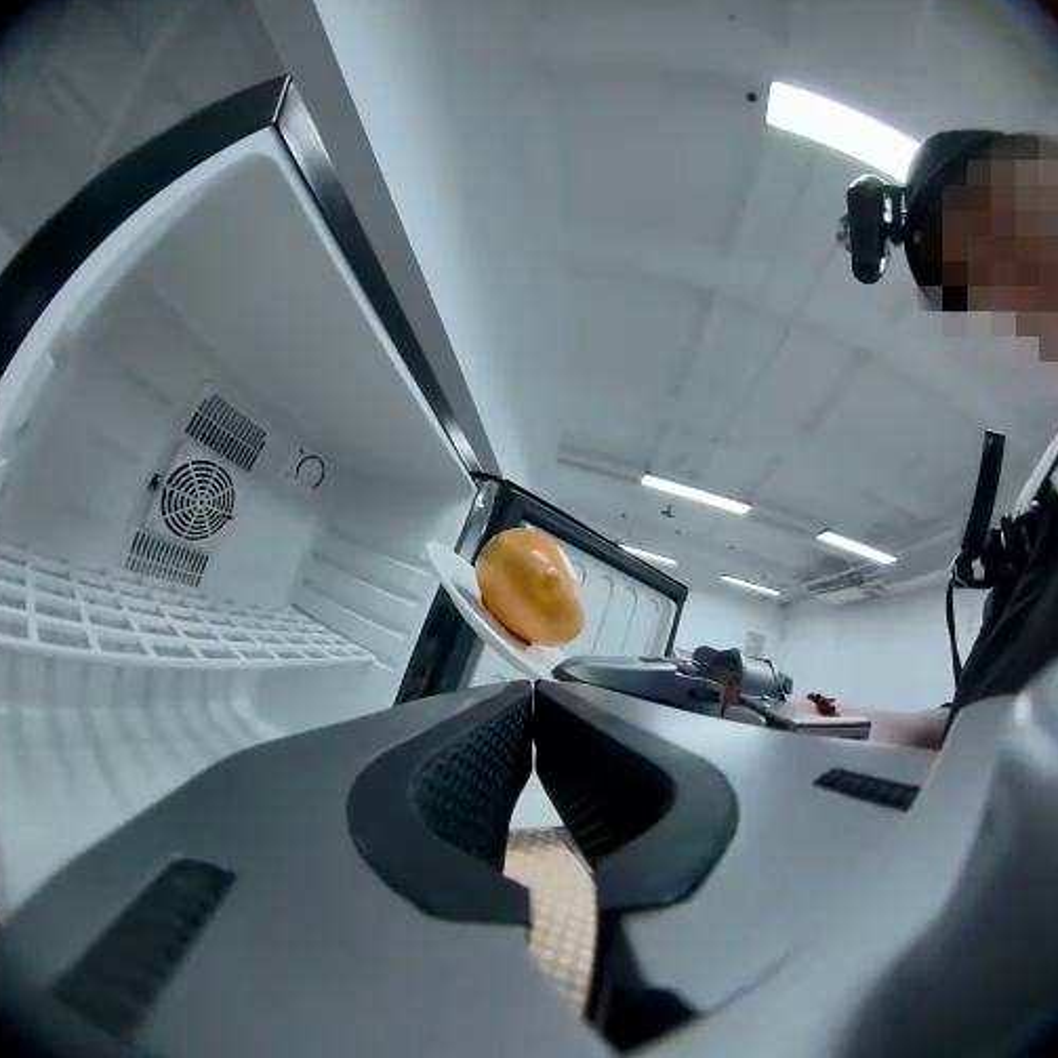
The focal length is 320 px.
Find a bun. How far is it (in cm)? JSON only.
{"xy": [529, 585], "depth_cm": 19.8}
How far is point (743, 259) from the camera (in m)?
1.596
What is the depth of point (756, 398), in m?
2.570
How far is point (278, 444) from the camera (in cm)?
31.6
